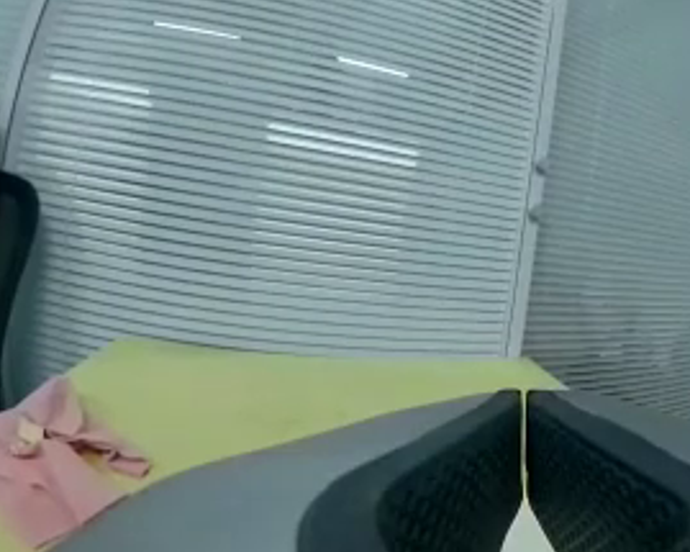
The distance between the camera and the spot at pixel (519,155) comes out to 28 inches.
The camera depth at the spot at pixel (421,26) is 26 inches.
The distance between the lens and the spot at pixel (655,394) is 33 inches.
In camera coordinates, the spot at pixel (439,347) has a depth of 30 inches.
